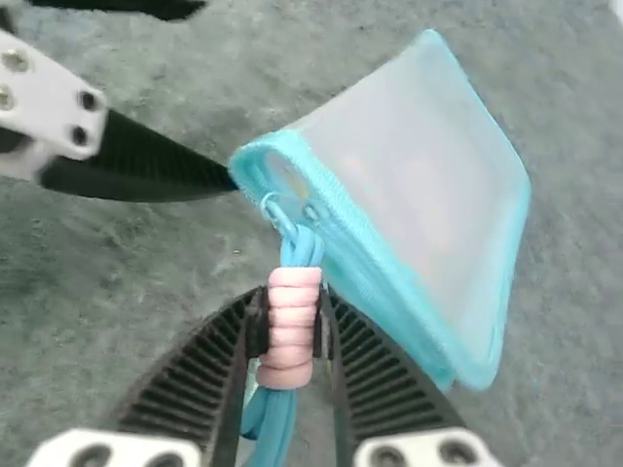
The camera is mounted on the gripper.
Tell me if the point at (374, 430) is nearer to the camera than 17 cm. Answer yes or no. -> yes
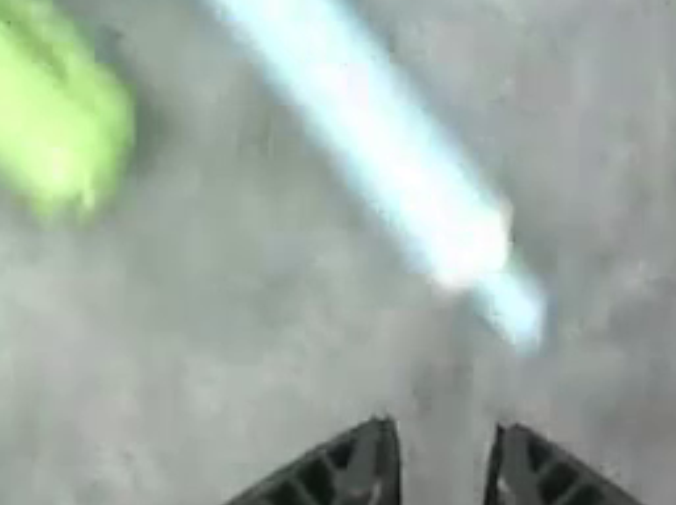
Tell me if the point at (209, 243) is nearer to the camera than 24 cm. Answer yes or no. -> yes
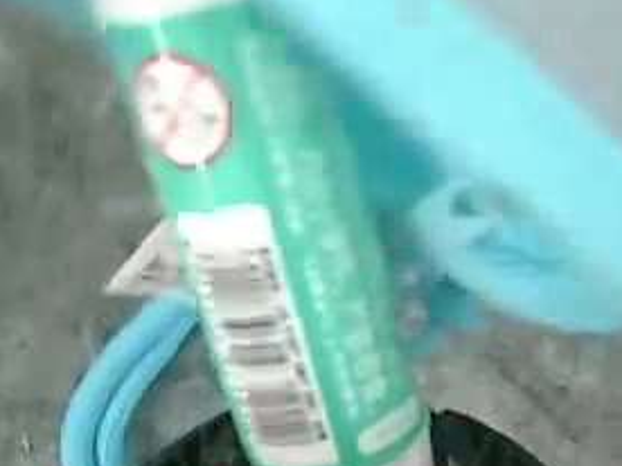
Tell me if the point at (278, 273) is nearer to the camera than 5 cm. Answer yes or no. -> no
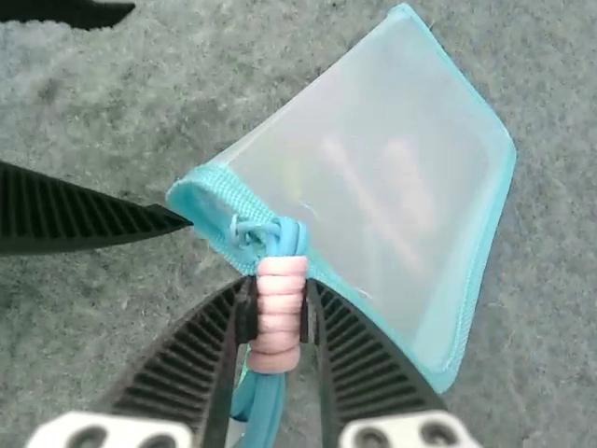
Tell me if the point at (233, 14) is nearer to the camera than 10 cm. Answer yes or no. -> no
